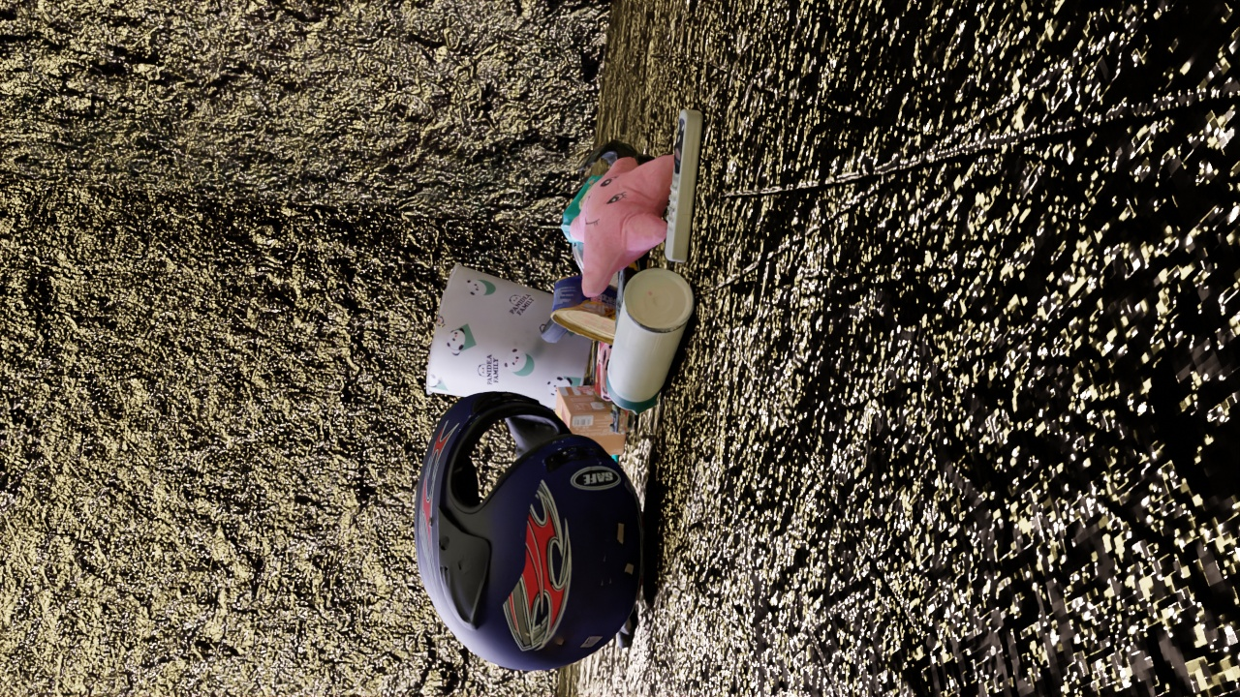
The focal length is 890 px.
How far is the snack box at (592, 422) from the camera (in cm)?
137.8
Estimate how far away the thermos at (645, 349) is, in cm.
92.1
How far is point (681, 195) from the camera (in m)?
0.884
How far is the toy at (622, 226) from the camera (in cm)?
101.9
